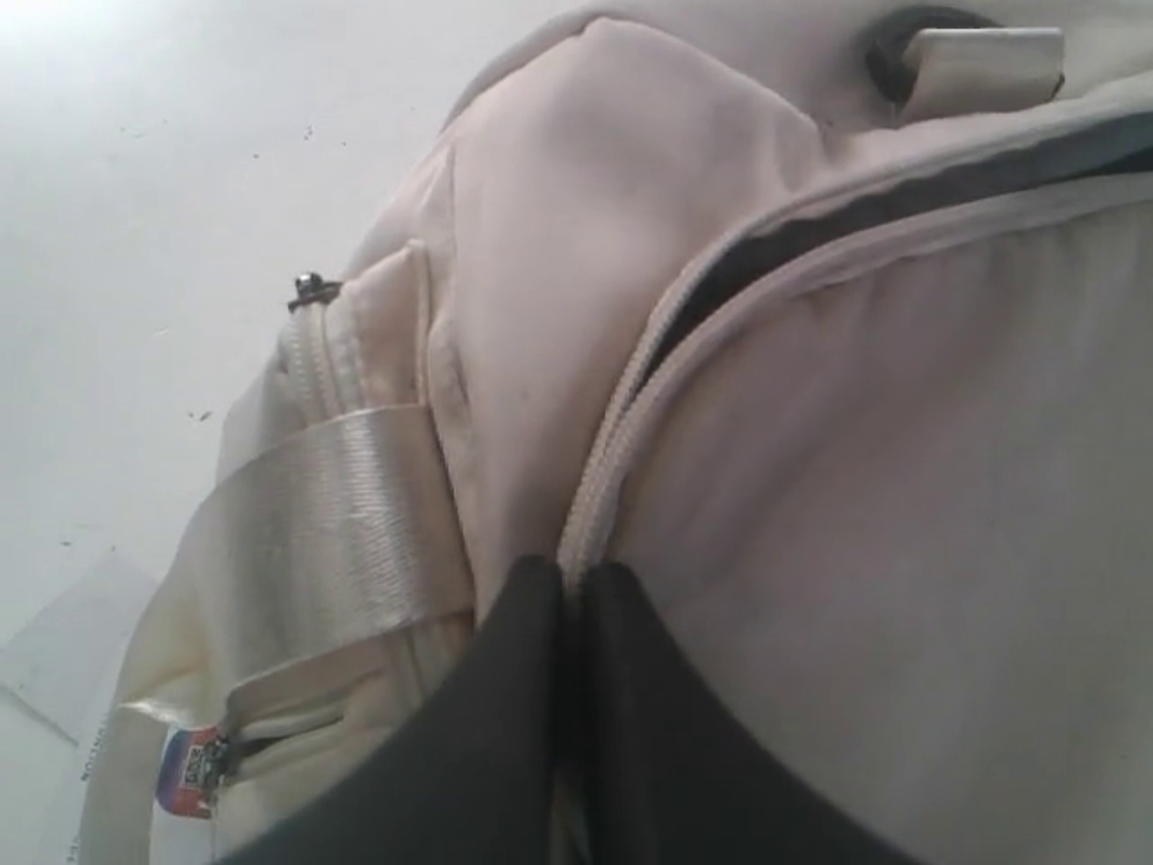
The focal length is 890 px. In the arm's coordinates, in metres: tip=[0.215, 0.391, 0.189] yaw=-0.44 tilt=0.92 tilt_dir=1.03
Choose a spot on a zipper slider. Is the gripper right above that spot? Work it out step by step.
Zipper slider: at (314, 289)
Where the gripper would land: (477, 807)
Gap right in the image ≈ -0.045 m
Gap up in the image ≈ 0.066 m
Image right, in the arm's axes = (cos(yaw), sin(yaw)) = (cos(-0.44), sin(-0.44)) = (0.905, -0.426)
Image up, in the arm's axes = (-sin(yaw), cos(yaw)) = (0.426, 0.905)
Move = gap right · image right + gap up · image up = -0.045 · (0.905, -0.426) + 0.066 · (0.426, 0.905) = (-0.013, 0.079) m
New position = tip + move = (0.215, 0.391) + (-0.013, 0.079) = (0.202, 0.470) m
Distance to move = √((-0.013)² + 0.079²) = 0.080 m
Lined up (within 0.02 m)? 0.080 ≥ 0.02, so no
